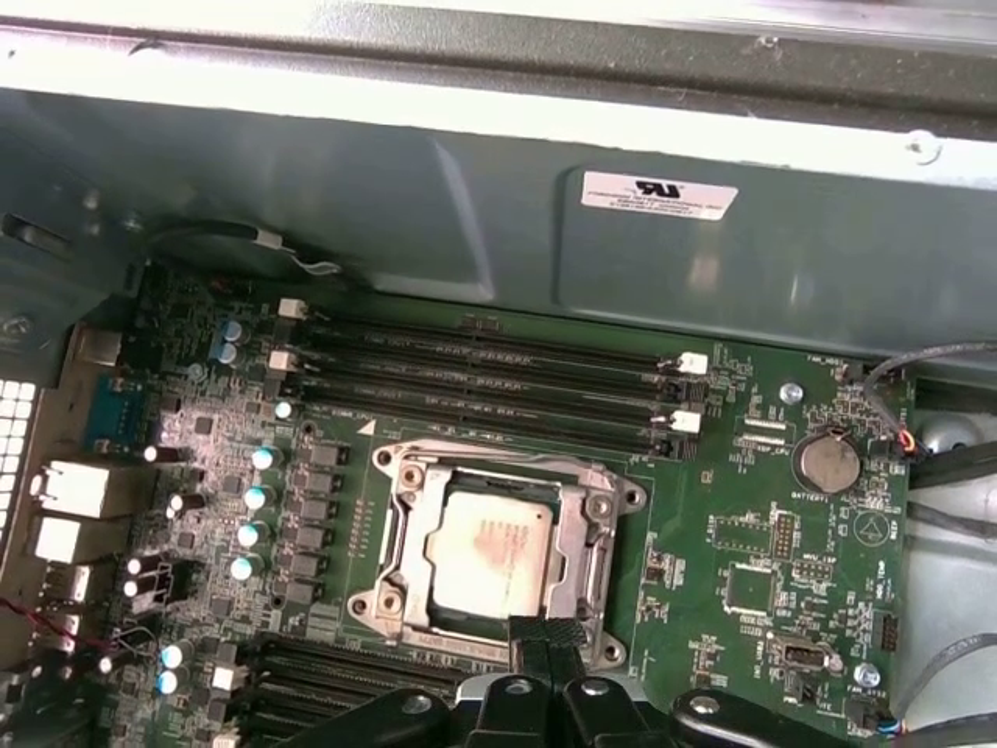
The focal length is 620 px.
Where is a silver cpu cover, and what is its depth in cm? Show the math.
Pixel: (489, 553)
Endpoints: (383, 539), (609, 569)
Size in the image = sqrt((609 - 383)^2 + (569 - 539)^2) = 228 px
Real size ≈ 8.3 cm
Depth = focal length * real size / size in the image = 620 * 8.3 / 228 = 22.6 cm
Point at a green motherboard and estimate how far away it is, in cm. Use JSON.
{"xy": [756, 572], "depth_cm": 22.0}
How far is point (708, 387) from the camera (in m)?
0.229
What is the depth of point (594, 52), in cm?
8.8
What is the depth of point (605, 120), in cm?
8.8
